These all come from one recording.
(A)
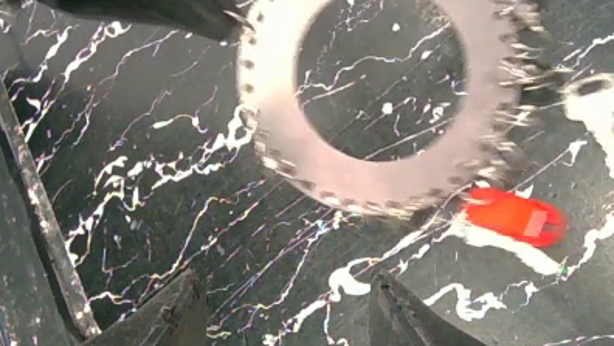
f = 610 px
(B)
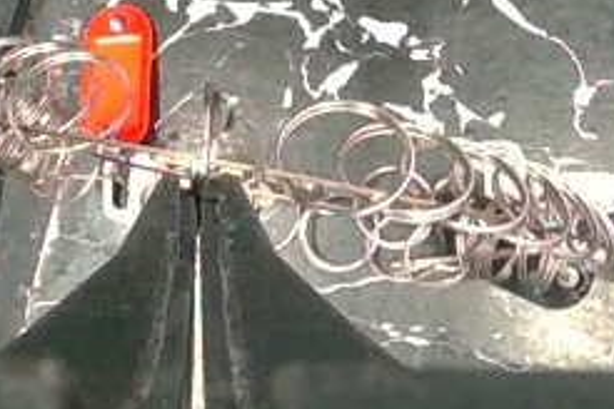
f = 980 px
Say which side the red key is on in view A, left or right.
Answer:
Right.
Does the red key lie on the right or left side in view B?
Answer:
Left.
